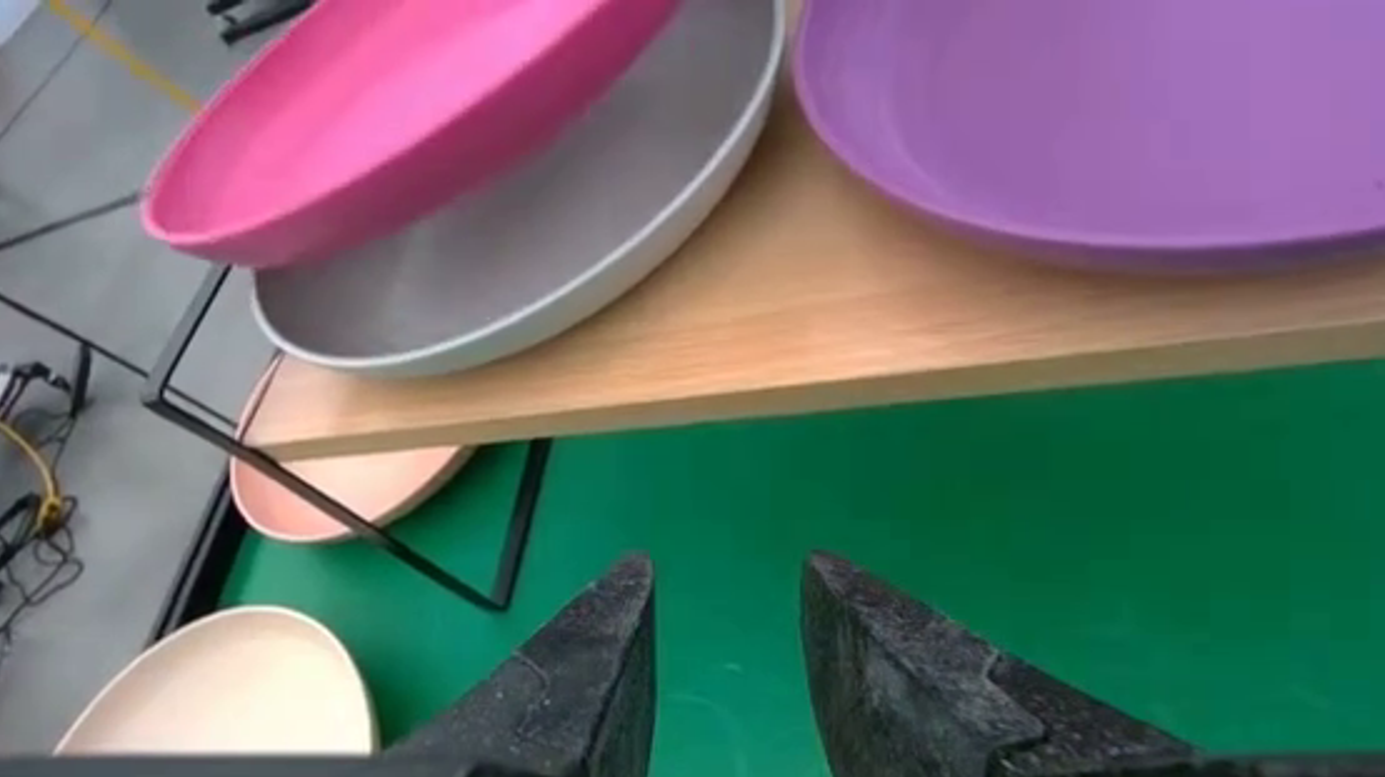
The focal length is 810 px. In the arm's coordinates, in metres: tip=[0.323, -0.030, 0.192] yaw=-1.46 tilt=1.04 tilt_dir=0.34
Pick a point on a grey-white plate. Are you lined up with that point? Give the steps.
Grey-white plate: at (526, 263)
Where the gripper would land if lowered straight down: (820, 727)
Error right in the picture ≈ -0.075 m
Error up in the picture ≈ 0.156 m
Picture right, in the arm's axes = (cos(yaw), sin(yaw)) = (cos(-1.46), sin(-1.46)) = (0.111, -0.994)
Picture up, in the arm's axes = (-sin(yaw), cos(yaw)) = (0.994, 0.111)
Move = error right * picture right + error up * picture up = -0.075 * (0.111, -0.994) + 0.156 * (0.994, 0.111) = (0.147, 0.092) m
Goal = tip + move = (0.323, -0.030) + (0.147, 0.092) = (0.470, 0.062) m
Length of the move = sqrt(0.147^2 + 0.092^2) = 0.173 m
Lined up (within 0.02 m)? 0.173 >= 0.02, so no
